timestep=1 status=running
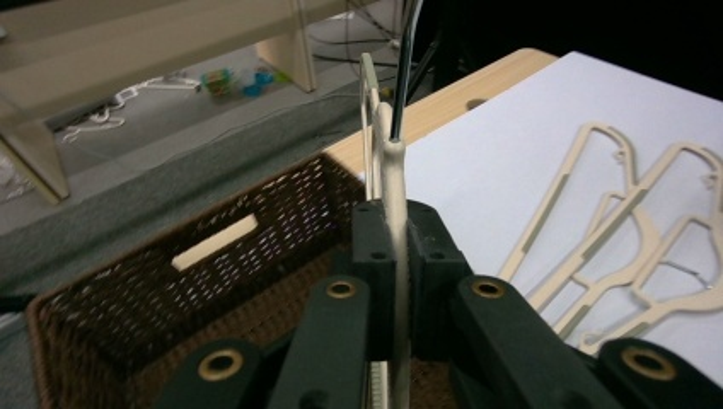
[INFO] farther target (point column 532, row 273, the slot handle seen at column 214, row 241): point column 532, row 273
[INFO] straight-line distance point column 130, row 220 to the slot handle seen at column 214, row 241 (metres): 1.3
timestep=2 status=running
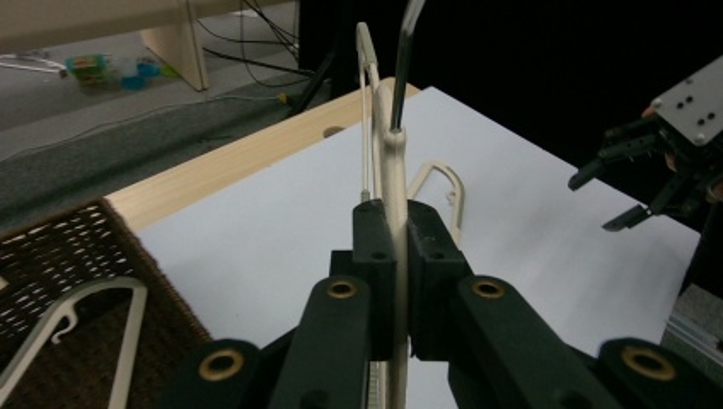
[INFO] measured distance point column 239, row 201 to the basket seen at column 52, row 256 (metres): 0.2
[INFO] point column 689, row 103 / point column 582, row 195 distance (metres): 0.3
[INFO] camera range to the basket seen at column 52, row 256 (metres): 0.3
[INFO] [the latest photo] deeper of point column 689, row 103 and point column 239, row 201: point column 239, row 201
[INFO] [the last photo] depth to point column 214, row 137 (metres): 1.6
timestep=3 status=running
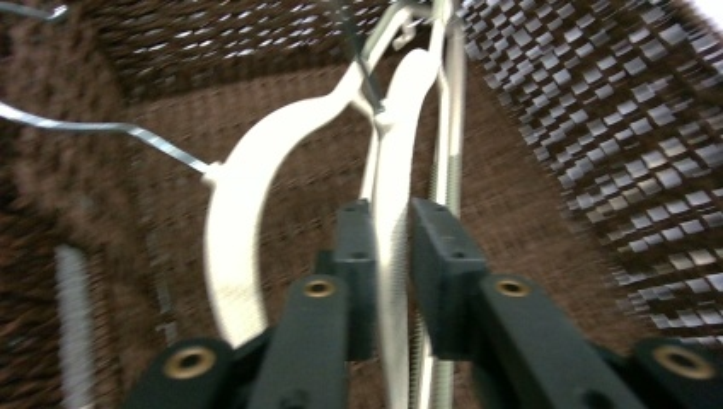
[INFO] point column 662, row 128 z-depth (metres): 0.2
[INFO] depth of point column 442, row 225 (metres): 0.1
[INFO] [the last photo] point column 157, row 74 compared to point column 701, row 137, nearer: point column 701, row 137
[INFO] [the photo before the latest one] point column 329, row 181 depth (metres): 0.5
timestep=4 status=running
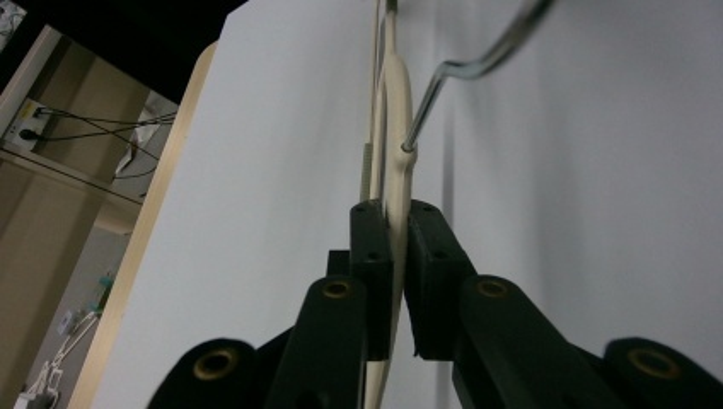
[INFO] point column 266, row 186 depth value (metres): 0.3
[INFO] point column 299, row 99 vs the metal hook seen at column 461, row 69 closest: metal hook seen at column 461, row 69
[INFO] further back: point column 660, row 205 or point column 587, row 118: point column 587, row 118
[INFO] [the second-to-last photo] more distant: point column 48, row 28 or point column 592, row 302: point column 592, row 302
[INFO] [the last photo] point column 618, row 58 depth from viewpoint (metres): 0.2
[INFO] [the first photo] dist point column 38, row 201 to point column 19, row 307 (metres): 0.6
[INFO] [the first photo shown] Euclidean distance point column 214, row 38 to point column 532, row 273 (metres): 1.6
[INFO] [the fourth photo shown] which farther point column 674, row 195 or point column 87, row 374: point column 87, row 374
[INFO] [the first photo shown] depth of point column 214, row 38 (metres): 1.5
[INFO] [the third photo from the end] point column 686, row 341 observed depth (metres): 1.1
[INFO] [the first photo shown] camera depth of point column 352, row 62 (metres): 2.2
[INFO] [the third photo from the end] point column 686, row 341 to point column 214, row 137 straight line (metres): 1.8
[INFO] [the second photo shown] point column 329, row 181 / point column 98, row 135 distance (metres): 1.5
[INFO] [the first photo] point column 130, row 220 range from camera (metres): 1.4
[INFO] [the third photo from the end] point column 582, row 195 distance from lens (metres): 0.6
